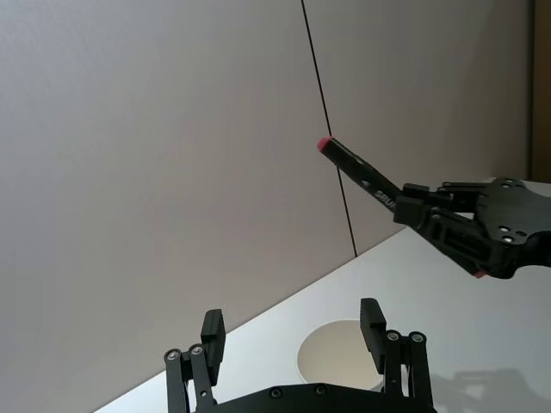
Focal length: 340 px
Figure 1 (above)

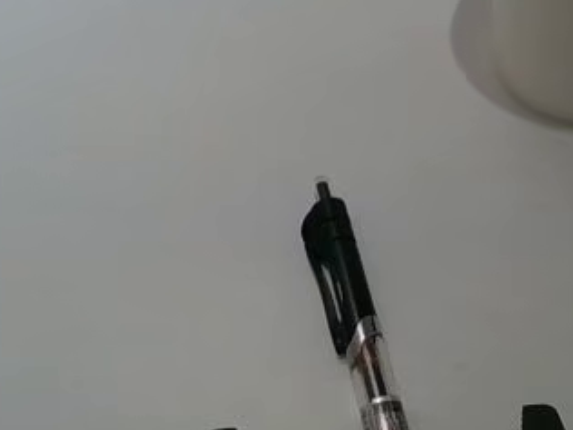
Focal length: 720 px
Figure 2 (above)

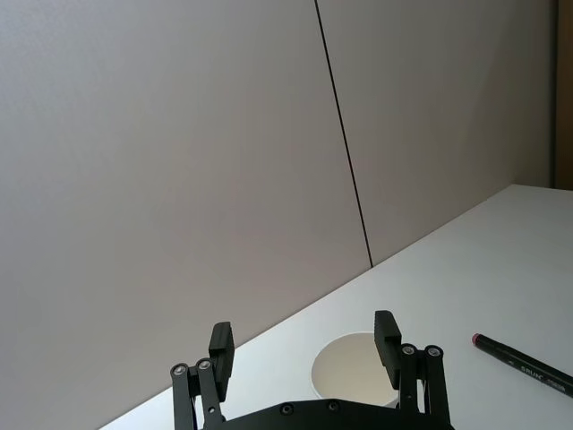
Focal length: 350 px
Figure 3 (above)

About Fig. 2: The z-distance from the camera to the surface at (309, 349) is 224 mm.
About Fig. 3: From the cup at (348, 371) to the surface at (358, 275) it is 326 mm.
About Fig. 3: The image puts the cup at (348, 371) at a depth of 323 mm.
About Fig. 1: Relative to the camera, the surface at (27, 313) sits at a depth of 406 mm.
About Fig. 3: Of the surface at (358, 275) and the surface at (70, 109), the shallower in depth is the surface at (70, 109).
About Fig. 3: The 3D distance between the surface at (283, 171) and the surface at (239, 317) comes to 233 mm.
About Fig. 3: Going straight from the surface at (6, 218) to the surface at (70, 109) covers 136 mm.
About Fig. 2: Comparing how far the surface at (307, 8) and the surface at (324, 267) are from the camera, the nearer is the surface at (324, 267).
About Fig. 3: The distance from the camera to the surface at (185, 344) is 505 mm.
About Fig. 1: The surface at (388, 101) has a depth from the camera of 622 mm.
